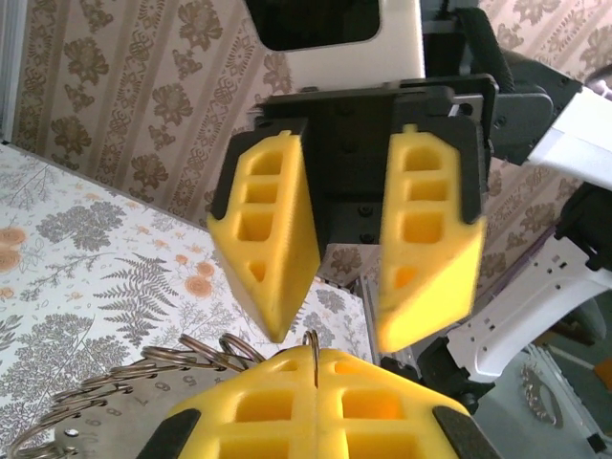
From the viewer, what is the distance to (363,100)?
0.436 feet

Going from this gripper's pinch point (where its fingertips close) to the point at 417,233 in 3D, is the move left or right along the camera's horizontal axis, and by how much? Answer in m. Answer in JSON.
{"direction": "right", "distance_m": 0.028}

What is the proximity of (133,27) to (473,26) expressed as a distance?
54.9 cm

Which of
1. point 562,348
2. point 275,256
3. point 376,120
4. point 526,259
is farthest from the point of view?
point 562,348

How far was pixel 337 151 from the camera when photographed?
14.7cm

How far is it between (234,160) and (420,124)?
2.45 inches

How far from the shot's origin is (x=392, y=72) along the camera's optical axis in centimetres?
13.8

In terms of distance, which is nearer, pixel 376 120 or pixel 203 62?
pixel 376 120

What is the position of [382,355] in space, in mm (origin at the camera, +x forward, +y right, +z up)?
(640, 127, -216)

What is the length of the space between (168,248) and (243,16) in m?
0.37

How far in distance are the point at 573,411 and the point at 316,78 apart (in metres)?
0.97

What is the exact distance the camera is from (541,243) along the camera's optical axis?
2.481ft

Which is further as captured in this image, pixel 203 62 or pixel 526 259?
pixel 526 259

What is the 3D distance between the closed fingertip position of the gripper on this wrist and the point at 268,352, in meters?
0.45

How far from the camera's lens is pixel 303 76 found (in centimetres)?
14.5

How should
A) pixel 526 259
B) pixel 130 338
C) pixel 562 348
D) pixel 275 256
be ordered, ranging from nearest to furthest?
1. pixel 275 256
2. pixel 130 338
3. pixel 526 259
4. pixel 562 348

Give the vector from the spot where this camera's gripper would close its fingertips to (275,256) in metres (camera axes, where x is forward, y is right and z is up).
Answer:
(0.010, -0.011, 0.027)

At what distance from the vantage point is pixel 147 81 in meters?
0.60

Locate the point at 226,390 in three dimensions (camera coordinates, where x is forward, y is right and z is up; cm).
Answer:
(7.0, -1.6, -3.1)

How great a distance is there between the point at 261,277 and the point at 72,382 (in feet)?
1.22

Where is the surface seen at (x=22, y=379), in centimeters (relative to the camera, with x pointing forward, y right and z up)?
(35.0, -27.2, -14.2)

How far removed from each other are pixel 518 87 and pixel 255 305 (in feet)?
0.66

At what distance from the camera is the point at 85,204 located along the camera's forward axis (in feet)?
1.86

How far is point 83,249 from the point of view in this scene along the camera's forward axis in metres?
0.50

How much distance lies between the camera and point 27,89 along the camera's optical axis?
608 millimetres

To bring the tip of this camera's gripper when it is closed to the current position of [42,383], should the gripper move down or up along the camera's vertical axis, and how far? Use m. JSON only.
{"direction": "down", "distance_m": 0.114}

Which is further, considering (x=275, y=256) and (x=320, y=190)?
(x=320, y=190)
